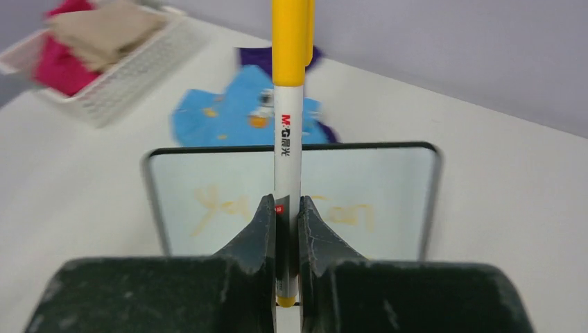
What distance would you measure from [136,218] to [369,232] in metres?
0.352

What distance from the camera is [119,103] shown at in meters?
0.566

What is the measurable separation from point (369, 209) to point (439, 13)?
40.2cm

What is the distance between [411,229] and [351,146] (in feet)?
0.392

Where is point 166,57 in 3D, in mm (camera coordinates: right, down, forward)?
(-261, -227, 618)

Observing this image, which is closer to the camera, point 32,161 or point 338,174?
point 338,174

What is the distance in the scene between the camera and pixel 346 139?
54.3cm

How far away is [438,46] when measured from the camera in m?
0.553

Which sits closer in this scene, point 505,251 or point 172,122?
point 505,251

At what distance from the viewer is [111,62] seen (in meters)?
0.539

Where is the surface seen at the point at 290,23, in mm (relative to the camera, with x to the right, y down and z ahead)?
(0, -43, 89)

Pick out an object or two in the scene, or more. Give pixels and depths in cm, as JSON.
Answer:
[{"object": "marker", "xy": [286, 139], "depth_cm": 10.4}]

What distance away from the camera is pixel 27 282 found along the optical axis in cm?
41.1

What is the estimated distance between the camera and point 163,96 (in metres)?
0.597

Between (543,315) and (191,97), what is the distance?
25.86 inches

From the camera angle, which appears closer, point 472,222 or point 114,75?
point 472,222

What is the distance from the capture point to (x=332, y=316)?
0.031 m

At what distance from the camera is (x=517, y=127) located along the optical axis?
560 mm
